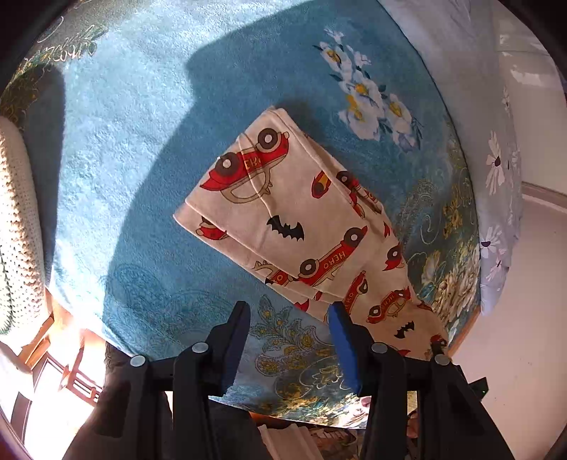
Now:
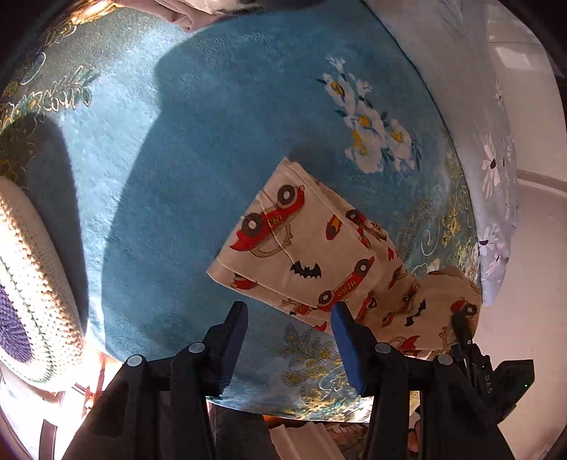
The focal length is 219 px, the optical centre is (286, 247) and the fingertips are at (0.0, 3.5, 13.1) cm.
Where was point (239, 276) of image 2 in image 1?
[206, 222]
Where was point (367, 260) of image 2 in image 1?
[359, 229]
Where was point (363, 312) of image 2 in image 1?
[353, 295]
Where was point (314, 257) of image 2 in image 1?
[297, 215]
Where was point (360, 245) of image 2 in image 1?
[352, 211]
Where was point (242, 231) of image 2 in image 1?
[215, 170]
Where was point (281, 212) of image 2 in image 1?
[260, 156]
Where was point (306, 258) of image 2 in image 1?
[287, 214]
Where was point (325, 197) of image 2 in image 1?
[313, 152]
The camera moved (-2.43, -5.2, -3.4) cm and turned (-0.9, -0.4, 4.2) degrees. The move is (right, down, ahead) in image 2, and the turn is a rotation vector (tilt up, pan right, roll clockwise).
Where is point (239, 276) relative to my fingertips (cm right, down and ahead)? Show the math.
In image 1: (206, 222)
Lens distortion: small
Without the rotation = (206, 222) rotated by (0.9, 0.4, -4.2) degrees = (206, 224)
Parallax in y = 224 - 276 = -52 px
Pixels from centre = 224 - 247 = -23 px
Depth = (focal length * move down - pixels from centre * move ahead) / parallax = (219 * (-5.2) - (-23) * (-3.4)) / (-52) = (-1138.8 - 78.2) / (-52) = -1217 / (-52) = 23.4 cm
Right of the camera: about -5.2 cm
Down from the camera: about 3.3 cm
From the fingertips = (right, down, depth) - fingertips = (-5.2, 3.3, 23.4) - (0.0, 3.5, 13.1) = (-5.2, -0.2, 10.3) cm
Is that point where the fingertips would close? no
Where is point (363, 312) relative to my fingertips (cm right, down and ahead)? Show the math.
In image 1: (353, 295)
Lens distortion: too large to triangulate
Depth by eye: about 34.1 cm
Right of the camera: about 12.9 cm
Down from the camera: about 11.0 cm
From the fingertips = (right, down, depth) - fingertips = (12.9, 11.0, 34.1) - (0.0, 3.5, 13.1) = (12.9, 7.5, 21.0) cm
Is that point where the fingertips would close? no
